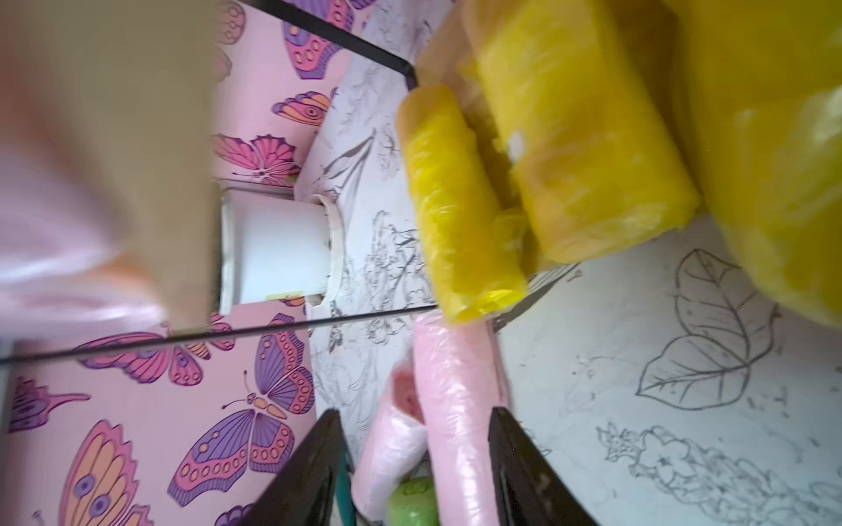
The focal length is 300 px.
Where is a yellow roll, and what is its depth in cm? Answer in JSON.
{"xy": [469, 234], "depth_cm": 15.4}
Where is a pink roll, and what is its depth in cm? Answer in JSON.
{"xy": [460, 378], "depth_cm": 18.1}
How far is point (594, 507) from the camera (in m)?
0.154
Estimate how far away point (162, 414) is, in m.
0.466
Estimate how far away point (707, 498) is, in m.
0.120
